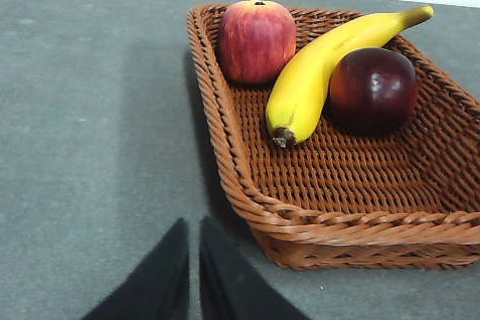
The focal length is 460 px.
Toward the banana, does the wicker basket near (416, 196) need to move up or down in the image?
Up
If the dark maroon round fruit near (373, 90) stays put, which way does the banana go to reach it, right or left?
Right
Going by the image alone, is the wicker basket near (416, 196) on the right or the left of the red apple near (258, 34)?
Right
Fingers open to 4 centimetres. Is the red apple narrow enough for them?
No
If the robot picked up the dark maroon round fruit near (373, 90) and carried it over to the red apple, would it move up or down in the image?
Up
